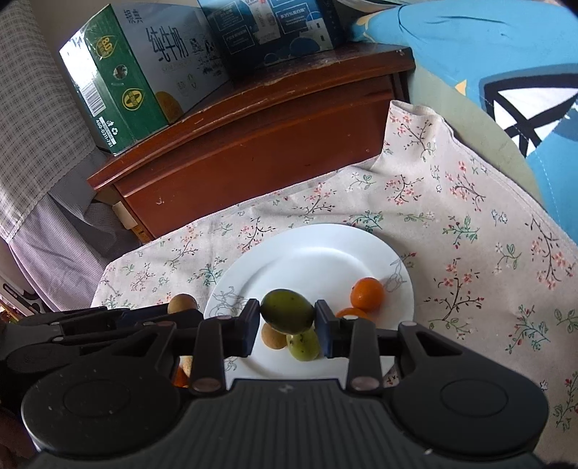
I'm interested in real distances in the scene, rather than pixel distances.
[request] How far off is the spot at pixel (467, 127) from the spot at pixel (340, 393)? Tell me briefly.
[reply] About 10.2 inches.
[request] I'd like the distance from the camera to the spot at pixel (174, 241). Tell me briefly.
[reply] 16.3 inches or so.
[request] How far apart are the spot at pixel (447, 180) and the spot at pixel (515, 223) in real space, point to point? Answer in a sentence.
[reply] My estimate is 4.1 inches.
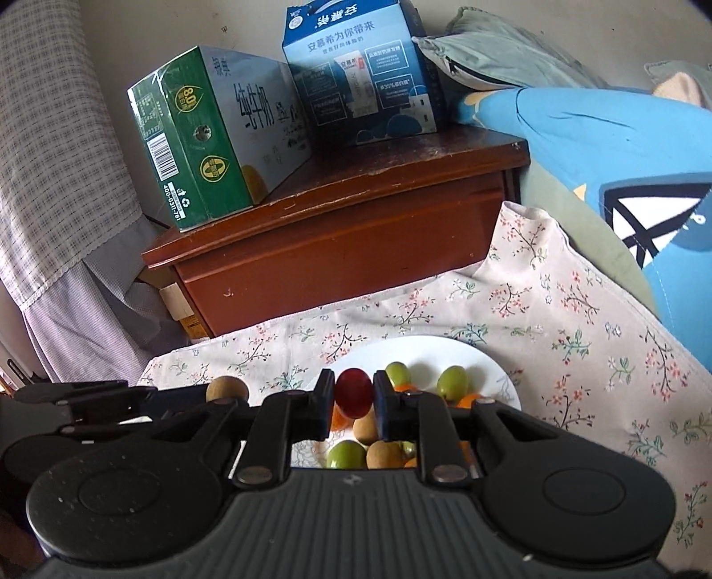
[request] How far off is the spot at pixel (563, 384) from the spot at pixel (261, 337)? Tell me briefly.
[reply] About 14.3 inches.
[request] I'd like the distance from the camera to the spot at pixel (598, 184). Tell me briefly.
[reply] 7.8 inches or so.
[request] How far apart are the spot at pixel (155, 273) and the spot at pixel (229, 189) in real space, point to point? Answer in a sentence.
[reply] My estimate is 15.2 inches.
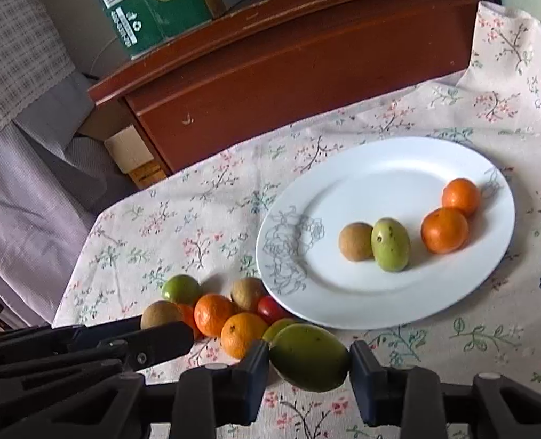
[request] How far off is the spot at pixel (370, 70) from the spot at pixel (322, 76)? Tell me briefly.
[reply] About 2.1 inches.
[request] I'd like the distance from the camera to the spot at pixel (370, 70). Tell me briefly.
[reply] 16.6 inches or so.
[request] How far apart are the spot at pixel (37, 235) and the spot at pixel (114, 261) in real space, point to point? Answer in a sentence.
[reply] My estimate is 12.2 inches.
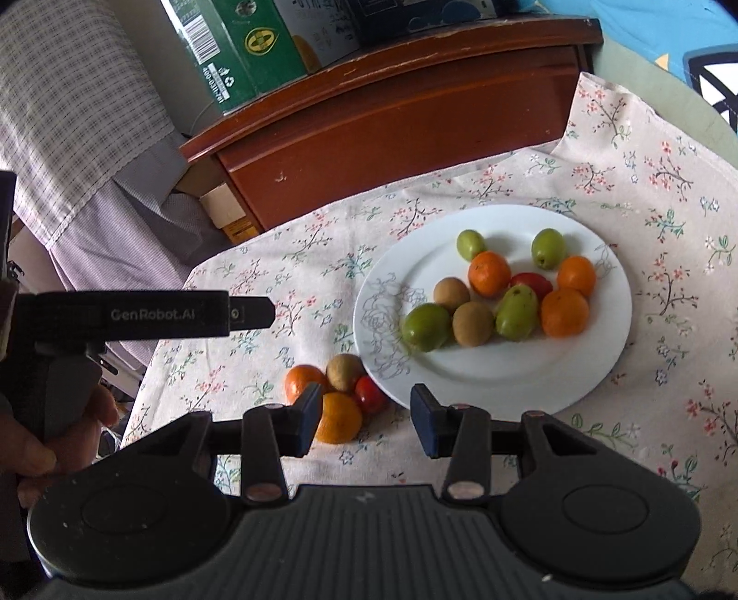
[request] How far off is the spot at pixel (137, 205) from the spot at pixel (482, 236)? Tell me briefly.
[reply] About 21.4 inches.
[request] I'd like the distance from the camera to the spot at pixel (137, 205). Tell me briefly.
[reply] 18.9 inches or so.
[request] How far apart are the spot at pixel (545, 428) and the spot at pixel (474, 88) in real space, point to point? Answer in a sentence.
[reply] My estimate is 13.6 inches.
